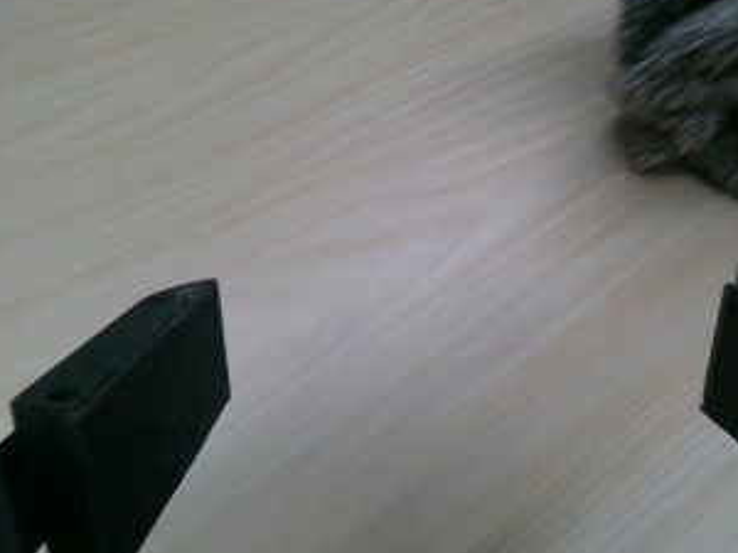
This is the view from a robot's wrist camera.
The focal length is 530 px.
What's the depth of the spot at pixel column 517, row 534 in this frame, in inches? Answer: 4.9 inches
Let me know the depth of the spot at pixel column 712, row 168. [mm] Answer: 180 millimeters
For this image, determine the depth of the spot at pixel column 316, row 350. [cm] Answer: 15.7 centimeters
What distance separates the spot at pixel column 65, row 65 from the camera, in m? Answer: 0.241 meters
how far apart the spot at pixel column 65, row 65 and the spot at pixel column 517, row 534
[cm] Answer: 25.4 centimeters
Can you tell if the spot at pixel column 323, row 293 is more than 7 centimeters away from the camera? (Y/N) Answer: Y
